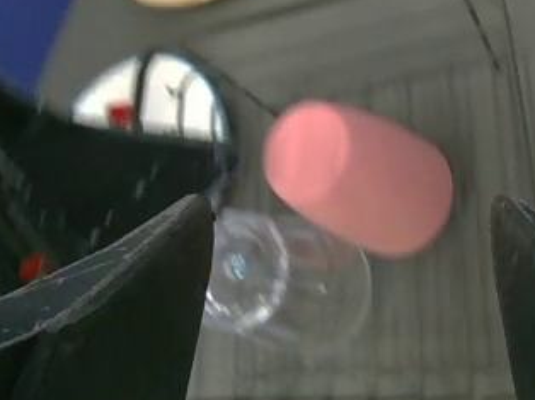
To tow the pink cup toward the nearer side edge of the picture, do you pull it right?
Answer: yes
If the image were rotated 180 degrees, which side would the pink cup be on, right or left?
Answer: left
